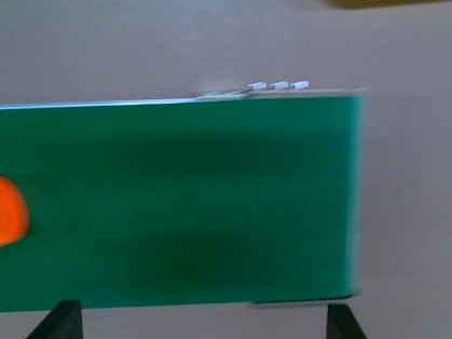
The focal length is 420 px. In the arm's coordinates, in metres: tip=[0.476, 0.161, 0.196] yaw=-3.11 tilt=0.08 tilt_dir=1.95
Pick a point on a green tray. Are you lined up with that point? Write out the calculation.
Green tray: pixel (174, 201)
Spot straight below the gripper: (213, 212)
Error right in the picture ≈ -0.028 m
Error up in the picture ≈ 0.009 m
Picture right, in the arm's axes = (cos(yaw), sin(yaw)) = (cos(-3.11), sin(-3.11)) = (-1.000, -0.032)
Picture up, in the arm's axes = (-sin(yaw), cos(yaw)) = (0.032, -1.000)
Move = error right * picture right + error up * picture up = -0.028 * (-1.000, -0.032) + 0.009 * (0.032, -1.000) = (0.028, -0.008) m
Target = tip + move = (0.476, 0.161) + (0.028, -0.008) = (0.504, 0.153) m
Distance to move = sqrt(0.028^2 + (-0.008)^2) = 0.029 m
Lined up (within 0.02 m)? 0.029 >= 0.02, so no
